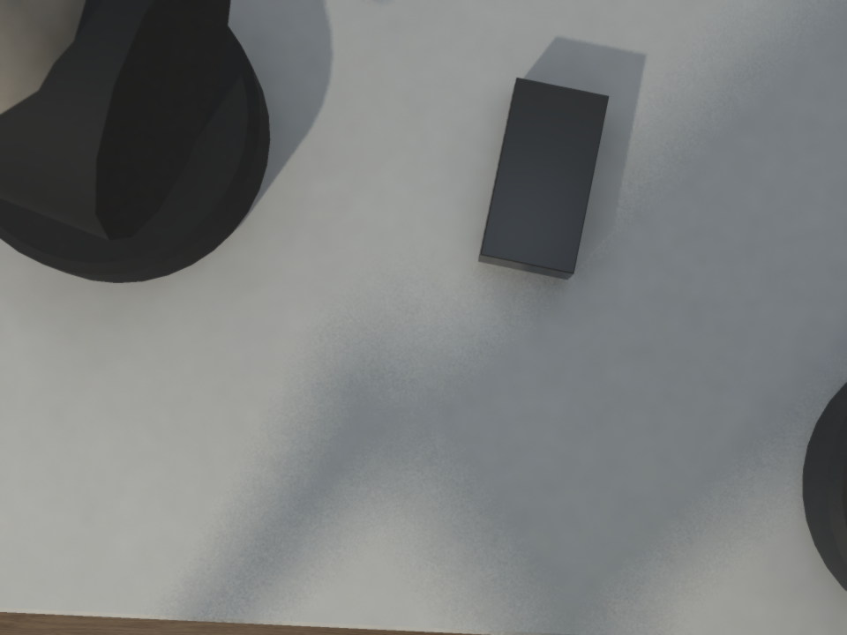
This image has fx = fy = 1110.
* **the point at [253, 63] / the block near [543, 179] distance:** 12.8 centimetres
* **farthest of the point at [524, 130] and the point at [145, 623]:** the point at [145, 623]
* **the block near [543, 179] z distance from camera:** 42.7 centimetres
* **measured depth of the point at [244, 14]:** 45.4 centimetres
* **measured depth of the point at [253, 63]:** 45.2 centimetres
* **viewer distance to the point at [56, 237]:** 41.1 centimetres
